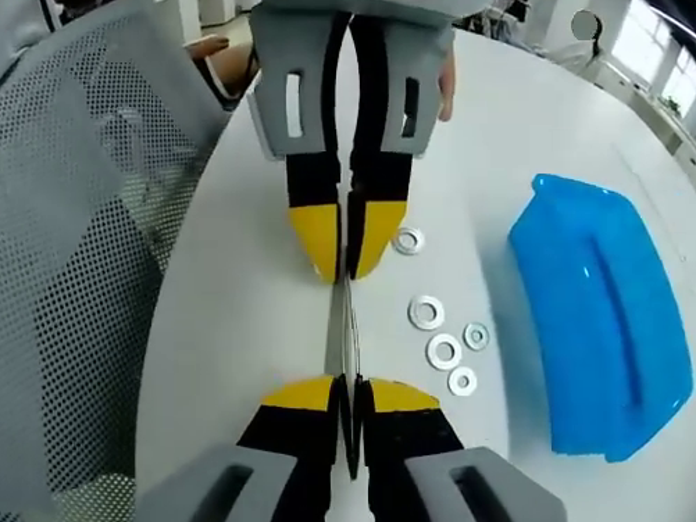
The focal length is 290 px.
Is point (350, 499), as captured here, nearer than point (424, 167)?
Yes

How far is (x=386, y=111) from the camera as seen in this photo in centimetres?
10.7

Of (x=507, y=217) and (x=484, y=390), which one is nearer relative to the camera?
(x=484, y=390)

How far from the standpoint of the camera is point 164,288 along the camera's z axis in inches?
5.70

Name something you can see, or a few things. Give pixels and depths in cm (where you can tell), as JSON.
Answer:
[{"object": "mesh chair", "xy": [59, 254]}, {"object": "blue container", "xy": [602, 311]}, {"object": "tweezers", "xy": [349, 322], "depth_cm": 14.3}]

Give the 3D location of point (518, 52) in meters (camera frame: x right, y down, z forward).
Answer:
(0.453, -0.549, 0.531)

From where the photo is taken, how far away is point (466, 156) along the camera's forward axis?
22.8 centimetres

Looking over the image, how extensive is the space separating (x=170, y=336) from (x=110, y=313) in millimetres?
70

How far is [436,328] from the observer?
14.8 cm

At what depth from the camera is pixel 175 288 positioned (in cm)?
14.6

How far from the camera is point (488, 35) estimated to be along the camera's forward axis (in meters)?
1.508

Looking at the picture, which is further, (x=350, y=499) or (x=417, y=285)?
(x=417, y=285)

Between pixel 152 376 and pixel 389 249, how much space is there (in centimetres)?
15.3

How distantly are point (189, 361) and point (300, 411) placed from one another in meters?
0.081

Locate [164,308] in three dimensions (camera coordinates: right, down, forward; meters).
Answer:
(-0.102, 0.028, 0.139)

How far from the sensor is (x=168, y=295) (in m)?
0.143

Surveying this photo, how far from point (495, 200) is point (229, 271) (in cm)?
19.3

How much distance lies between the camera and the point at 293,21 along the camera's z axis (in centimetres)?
7.8
